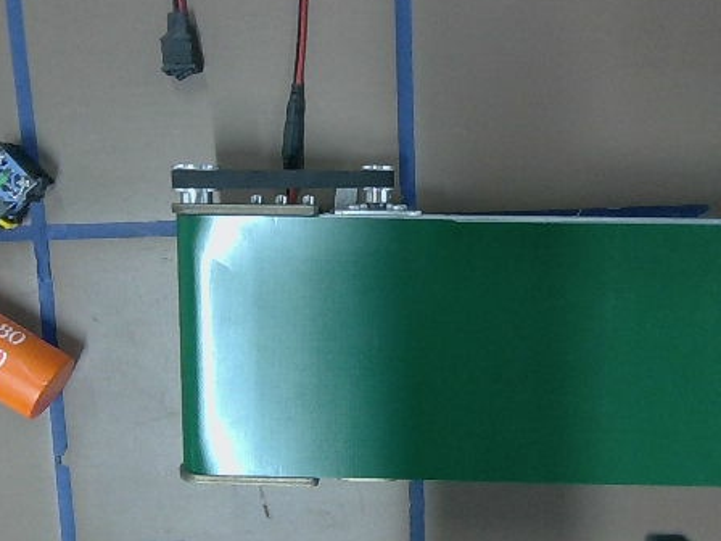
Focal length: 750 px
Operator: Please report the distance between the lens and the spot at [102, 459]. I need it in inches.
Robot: 20
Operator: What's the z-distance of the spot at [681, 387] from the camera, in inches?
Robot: 16
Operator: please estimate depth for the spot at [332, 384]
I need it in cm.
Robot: 42
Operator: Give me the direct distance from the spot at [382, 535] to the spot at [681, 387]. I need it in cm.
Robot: 22
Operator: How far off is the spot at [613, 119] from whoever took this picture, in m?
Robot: 0.46
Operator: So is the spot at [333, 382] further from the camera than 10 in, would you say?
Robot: Yes
